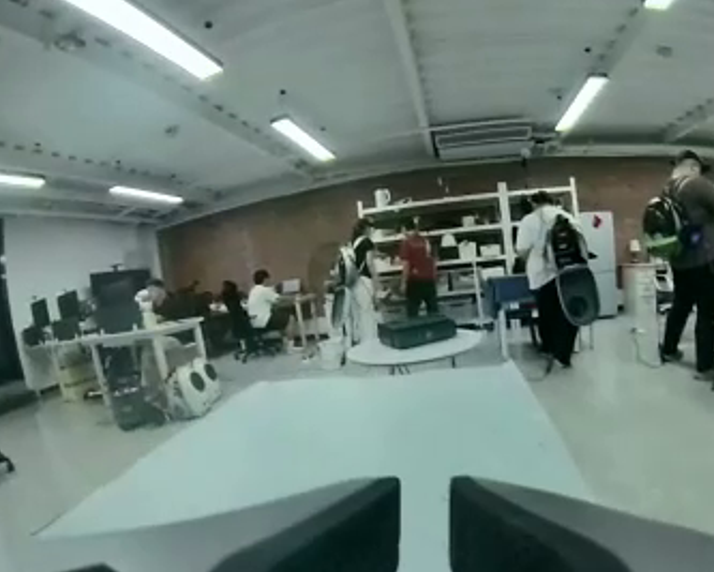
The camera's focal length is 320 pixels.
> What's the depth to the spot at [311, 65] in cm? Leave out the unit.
267
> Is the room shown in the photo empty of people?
No, it is not.
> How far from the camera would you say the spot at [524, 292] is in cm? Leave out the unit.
257
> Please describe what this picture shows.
The picture shows an indoor workspace with several people standing and sitting among desks, shelves and tables, viewed over a pale surface with dark gripper fingers at the bottom edge.
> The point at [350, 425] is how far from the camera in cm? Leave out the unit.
57
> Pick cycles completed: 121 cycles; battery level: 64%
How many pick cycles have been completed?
A total of 121 pick cycles have been completed.
